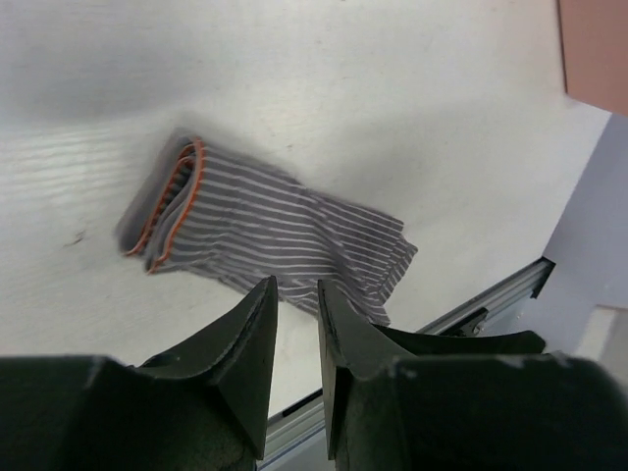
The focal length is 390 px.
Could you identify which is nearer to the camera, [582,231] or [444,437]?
[444,437]

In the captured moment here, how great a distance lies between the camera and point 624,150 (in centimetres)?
61.2

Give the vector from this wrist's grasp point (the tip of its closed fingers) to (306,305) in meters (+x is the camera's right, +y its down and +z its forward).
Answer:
(0.000, 0.042, 0.201)

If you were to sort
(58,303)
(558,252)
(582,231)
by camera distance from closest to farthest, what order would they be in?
(58,303)
(582,231)
(558,252)

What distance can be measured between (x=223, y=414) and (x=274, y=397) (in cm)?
38.5

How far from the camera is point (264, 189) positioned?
0.258 metres

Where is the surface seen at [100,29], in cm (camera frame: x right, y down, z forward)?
(-9.4, -9.3, 16.9)

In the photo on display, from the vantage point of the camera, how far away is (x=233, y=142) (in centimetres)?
23.5

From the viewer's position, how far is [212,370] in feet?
0.214

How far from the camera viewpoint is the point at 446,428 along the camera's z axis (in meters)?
0.030

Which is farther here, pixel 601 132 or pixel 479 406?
pixel 601 132

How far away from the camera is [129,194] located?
21.4cm

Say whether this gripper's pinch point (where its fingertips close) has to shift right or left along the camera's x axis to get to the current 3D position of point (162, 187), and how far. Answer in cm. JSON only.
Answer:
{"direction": "left", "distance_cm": 8.2}

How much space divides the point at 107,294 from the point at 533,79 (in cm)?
43.8

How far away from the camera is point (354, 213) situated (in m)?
0.331

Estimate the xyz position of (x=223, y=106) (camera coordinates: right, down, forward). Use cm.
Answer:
(-5.1, -7.6, 21.9)

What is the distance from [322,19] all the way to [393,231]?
20.6 cm

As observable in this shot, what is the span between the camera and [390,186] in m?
0.347

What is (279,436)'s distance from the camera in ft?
1.559

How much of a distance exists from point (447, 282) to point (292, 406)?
10.31 inches

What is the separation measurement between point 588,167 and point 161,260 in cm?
71.8

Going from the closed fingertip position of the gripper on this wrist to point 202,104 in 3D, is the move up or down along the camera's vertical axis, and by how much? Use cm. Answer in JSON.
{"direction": "up", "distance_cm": 9.2}

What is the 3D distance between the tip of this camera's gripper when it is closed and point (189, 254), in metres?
0.116

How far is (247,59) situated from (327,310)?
166 millimetres

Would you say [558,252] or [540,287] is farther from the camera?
[540,287]

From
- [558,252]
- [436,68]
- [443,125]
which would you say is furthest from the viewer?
[558,252]

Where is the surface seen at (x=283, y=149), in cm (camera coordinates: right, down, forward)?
(-1.9, -6.0, 25.9)
